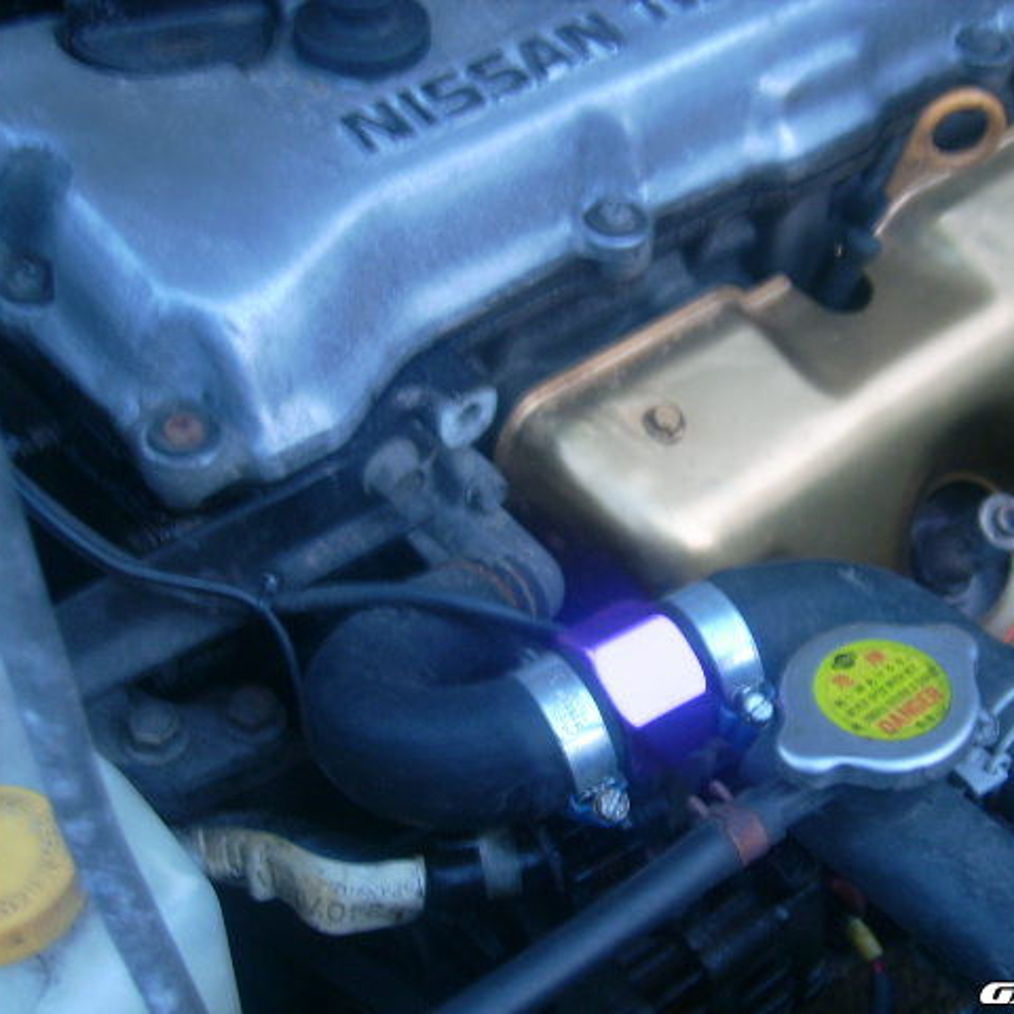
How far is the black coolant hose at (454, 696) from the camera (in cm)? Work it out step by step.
Edge pixels: (308, 742), (558, 742)
Real size ≈ 6.6 cm
Apparent size = 558 - 308 = 250 px
Focal length ≈ 2150 px
Distance = focal length · real size / apparent size = 2150 · 6.6 / 250 = 56.8 cm
